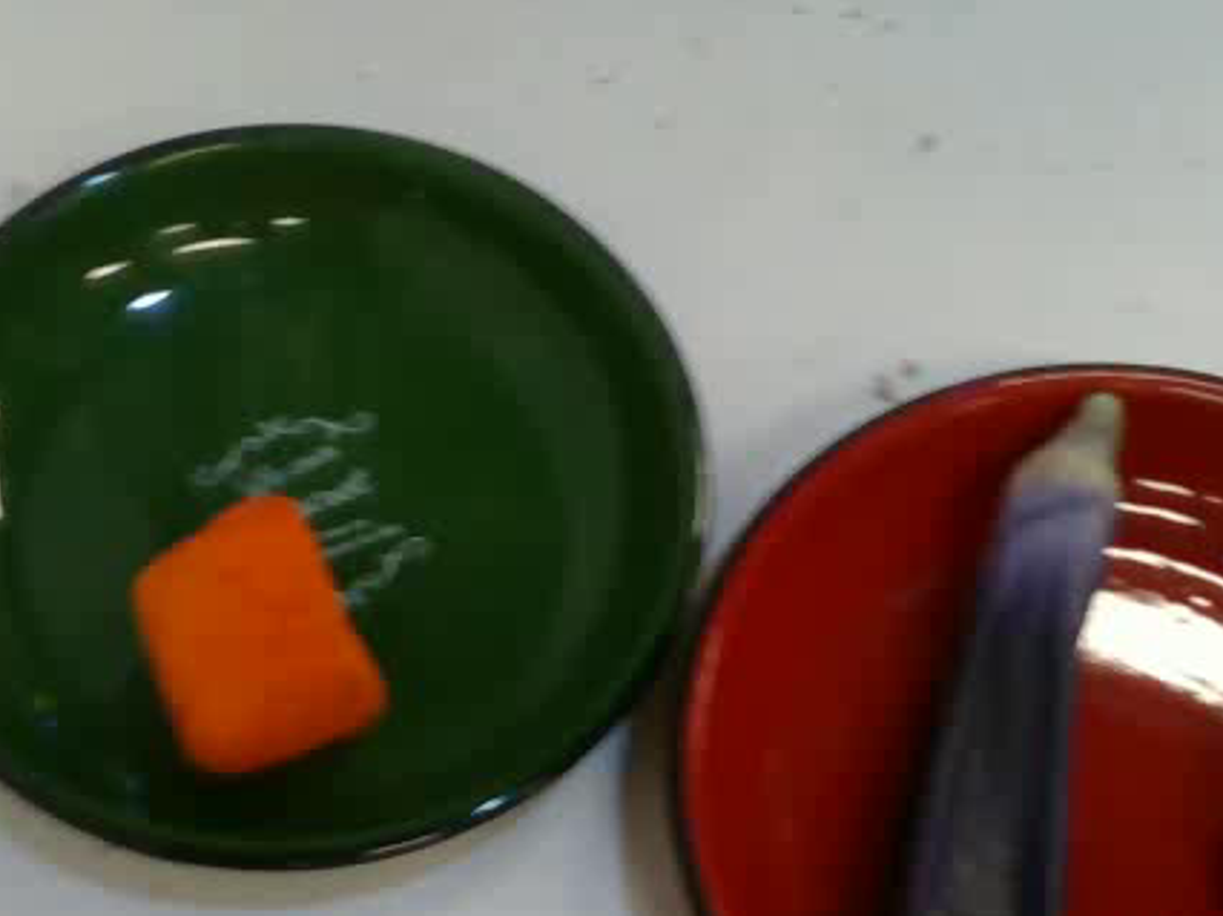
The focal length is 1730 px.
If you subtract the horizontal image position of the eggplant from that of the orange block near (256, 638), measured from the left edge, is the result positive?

No

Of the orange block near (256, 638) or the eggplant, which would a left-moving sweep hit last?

The orange block

